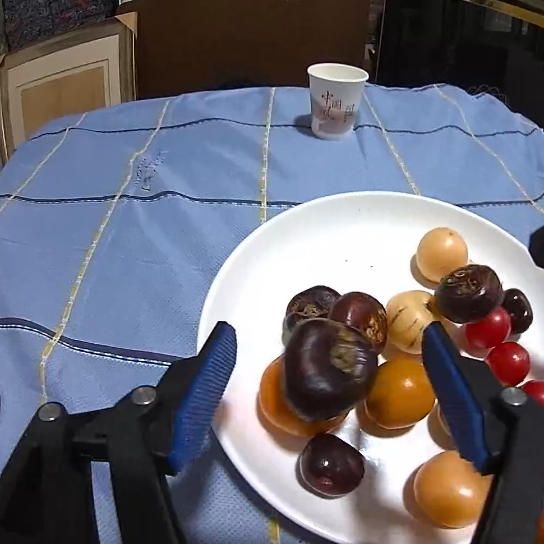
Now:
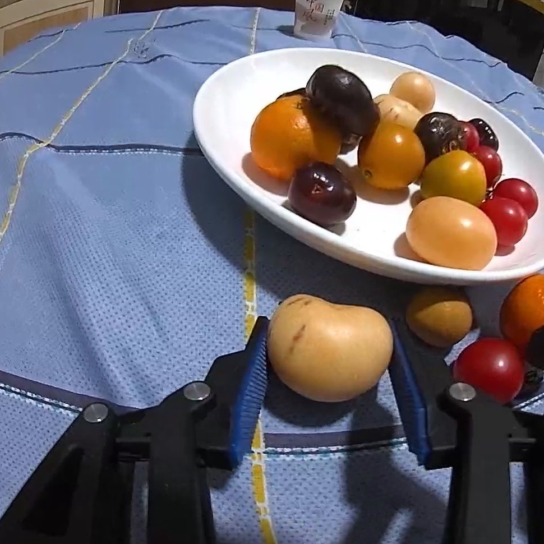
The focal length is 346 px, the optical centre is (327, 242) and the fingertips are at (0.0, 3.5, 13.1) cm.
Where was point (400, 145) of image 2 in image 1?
[410, 389]
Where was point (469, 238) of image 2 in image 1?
[465, 504]
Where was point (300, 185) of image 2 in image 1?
[311, 468]
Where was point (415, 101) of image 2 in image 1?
[444, 267]
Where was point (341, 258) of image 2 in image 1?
out of view
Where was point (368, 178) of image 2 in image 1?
[380, 423]
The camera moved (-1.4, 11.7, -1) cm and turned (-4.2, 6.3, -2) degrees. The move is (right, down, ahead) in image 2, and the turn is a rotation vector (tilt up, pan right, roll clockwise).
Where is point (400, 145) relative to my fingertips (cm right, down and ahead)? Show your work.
In image 1: (410, 389)
Lens distortion: too large to triangulate
Estimated depth ≈ 17.6 cm
Right of the camera ≈ 3.9 cm
Down from the camera ≈ -5.1 cm
Offset = (right, down, depth) - fingertips = (3.9, -5.1, 17.6) - (0.0, 3.5, 13.1) = (3.9, -8.6, 4.5) cm
Is that point where the fingertips would close? no
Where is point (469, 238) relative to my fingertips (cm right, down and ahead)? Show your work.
In image 1: (465, 504)
Lens distortion: too large to triangulate
Estimated depth ≈ 14.0 cm
Right of the camera ≈ 6.1 cm
Down from the camera ≈ -0.2 cm
Offset = (right, down, depth) - fingertips = (6.1, -0.2, 14.0) - (0.0, 3.5, 13.1) = (6.1, -3.7, 0.9) cm
Is that point where the fingertips would close? no
